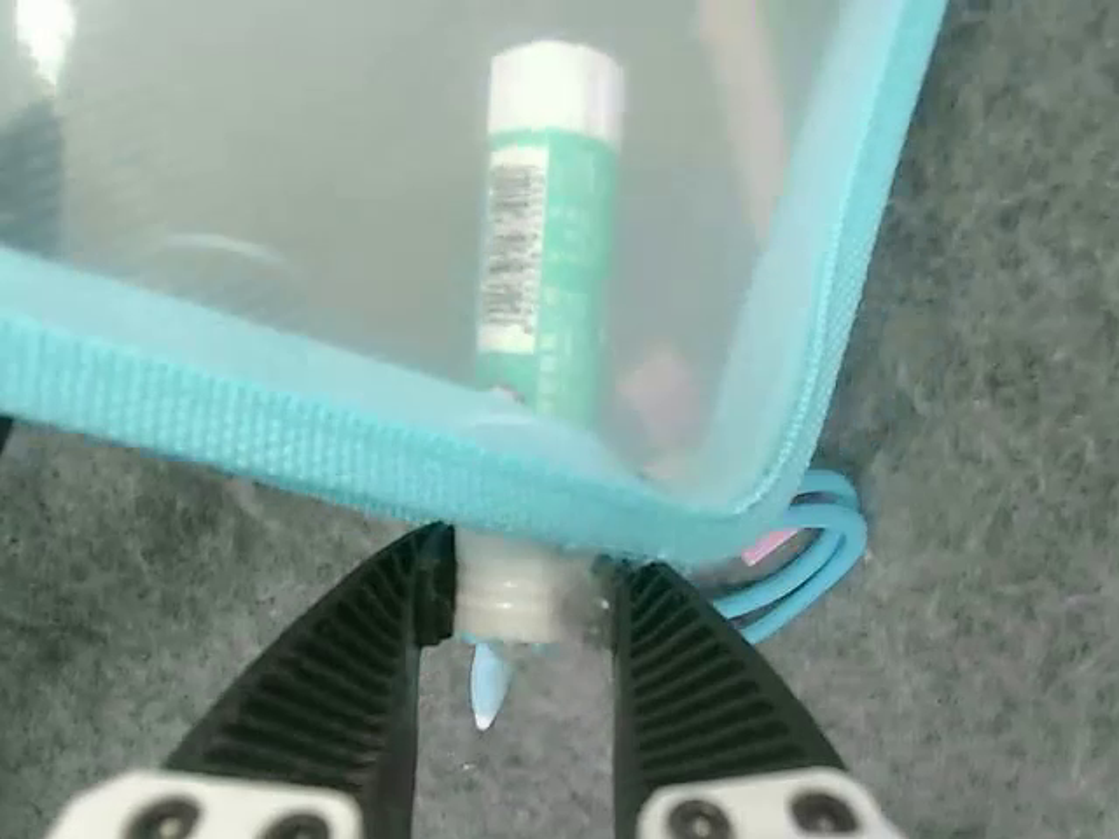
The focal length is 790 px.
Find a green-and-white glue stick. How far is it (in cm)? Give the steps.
Position in the image: (546, 263)
Endpoints: (538, 411), (559, 41)
Span in pixels = sqrt((559 - 538)**2 + (411 - 41)**2) = 371 px
Actual span ~ 6.0 cm
Distance = focal length * actual span / span in pixels = 790 * 6.0 / 371 = 12.8 cm
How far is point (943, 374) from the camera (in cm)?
19.7
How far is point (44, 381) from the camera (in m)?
0.10
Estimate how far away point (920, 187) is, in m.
0.18
